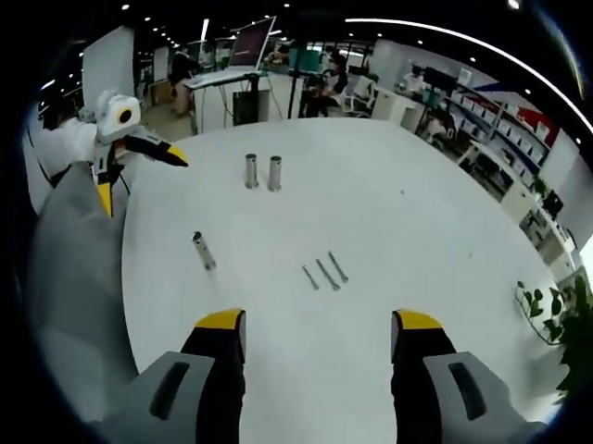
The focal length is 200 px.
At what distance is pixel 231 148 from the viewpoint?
1.495 ft

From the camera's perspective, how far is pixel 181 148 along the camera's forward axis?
44.3 centimetres

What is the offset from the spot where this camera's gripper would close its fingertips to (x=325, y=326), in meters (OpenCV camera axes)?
(0.017, 0.056, 0.086)

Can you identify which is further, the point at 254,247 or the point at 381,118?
the point at 381,118

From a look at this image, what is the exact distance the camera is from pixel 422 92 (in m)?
2.71

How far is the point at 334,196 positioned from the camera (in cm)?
37.4

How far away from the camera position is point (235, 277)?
236 mm

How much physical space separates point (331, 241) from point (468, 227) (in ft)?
1.30

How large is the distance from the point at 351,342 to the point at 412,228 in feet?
0.83

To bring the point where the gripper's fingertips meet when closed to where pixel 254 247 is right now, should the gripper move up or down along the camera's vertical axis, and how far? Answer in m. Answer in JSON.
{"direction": "up", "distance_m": 0.032}

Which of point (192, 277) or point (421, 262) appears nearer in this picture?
point (192, 277)

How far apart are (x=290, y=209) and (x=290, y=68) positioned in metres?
1.83

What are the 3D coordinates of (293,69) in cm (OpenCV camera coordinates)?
(-13.2, -145.3, 139.6)

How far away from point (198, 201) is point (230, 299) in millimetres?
198

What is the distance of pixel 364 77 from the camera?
2258 millimetres

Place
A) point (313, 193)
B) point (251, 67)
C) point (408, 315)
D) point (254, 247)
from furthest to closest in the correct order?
point (251, 67), point (313, 193), point (254, 247), point (408, 315)

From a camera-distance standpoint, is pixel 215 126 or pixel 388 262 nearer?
pixel 388 262

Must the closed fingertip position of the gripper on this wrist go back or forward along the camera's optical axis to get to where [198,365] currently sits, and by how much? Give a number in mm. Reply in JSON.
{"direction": "back", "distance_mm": 76}

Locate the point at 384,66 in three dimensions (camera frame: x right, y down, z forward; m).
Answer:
(1.999, -4.149, 3.520)

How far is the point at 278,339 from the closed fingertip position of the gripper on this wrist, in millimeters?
100

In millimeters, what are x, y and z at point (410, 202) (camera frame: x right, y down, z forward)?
(237, -56, 406)

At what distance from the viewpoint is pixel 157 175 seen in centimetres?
35.5

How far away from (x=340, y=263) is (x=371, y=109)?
3462 mm

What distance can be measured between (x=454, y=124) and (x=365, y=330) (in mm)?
4627

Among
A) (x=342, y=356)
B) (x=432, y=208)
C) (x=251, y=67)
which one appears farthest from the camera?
(x=251, y=67)

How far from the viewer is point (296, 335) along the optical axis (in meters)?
0.20

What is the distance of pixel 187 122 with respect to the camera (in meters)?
2.28
